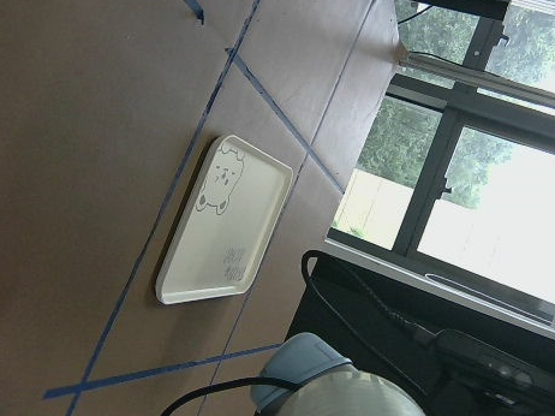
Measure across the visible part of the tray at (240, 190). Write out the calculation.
Real size: about 22.5 cm
Opposite edges: (197, 299), (257, 149)
Apparent size = sqrt((257 - 197)^2 + (299 - 149)^2) = 162 px
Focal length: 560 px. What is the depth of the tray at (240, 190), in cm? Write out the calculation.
Depth = focal length * real size / apparent size = 560 * 22.5 / 162 = 77.8 cm
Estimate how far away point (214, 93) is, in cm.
63.5
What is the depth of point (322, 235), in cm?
133.8
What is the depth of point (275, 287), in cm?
112.7
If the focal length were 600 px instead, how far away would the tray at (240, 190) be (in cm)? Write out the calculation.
Depth = focal length * real size / apparent size = 600 * 22.5 / 162 = 83.3 cm
